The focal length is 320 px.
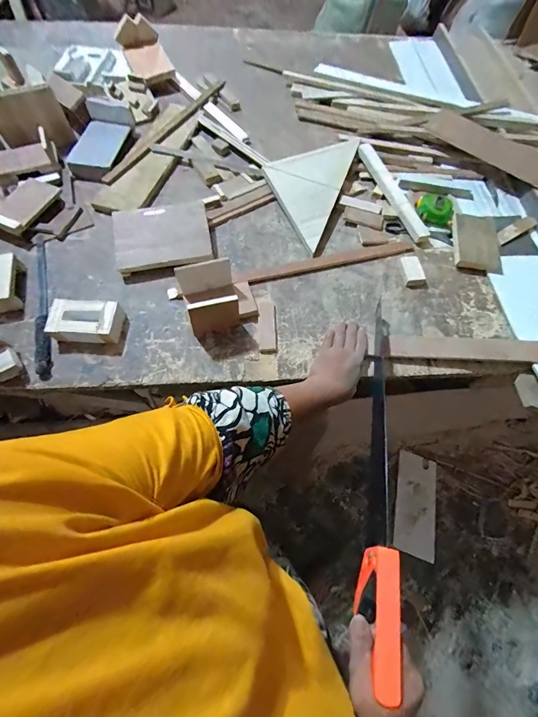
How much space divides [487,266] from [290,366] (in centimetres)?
46.7

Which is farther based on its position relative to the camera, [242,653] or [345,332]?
[345,332]

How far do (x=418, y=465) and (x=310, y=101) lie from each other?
1.305 m

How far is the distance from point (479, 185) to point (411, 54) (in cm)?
65.2

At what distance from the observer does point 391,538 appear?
119.7cm

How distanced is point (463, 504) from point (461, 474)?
111mm

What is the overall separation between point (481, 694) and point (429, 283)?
1323 mm

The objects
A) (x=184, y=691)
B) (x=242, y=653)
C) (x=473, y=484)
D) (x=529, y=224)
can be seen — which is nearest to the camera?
(x=184, y=691)

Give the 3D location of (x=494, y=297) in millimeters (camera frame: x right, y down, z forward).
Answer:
(447, -121, 638)

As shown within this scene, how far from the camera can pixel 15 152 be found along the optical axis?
708 millimetres

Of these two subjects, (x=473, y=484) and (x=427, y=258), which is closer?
(x=427, y=258)

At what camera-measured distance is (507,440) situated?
132.6cm

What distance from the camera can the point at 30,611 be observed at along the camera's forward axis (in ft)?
0.446

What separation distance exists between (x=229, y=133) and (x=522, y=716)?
75.04 inches

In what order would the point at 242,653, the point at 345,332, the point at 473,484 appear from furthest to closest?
the point at 473,484 → the point at 345,332 → the point at 242,653

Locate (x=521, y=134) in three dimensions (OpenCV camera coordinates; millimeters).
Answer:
(659, -586, 842)

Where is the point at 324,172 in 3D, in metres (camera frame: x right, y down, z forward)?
(0.120, -0.404, 0.700)

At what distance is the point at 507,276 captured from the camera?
65.2 centimetres

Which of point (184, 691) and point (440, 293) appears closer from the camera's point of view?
point (184, 691)

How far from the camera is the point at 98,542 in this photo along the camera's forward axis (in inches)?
6.60

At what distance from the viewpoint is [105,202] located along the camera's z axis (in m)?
0.676

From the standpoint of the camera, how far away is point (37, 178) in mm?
704

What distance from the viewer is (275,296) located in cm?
62.0
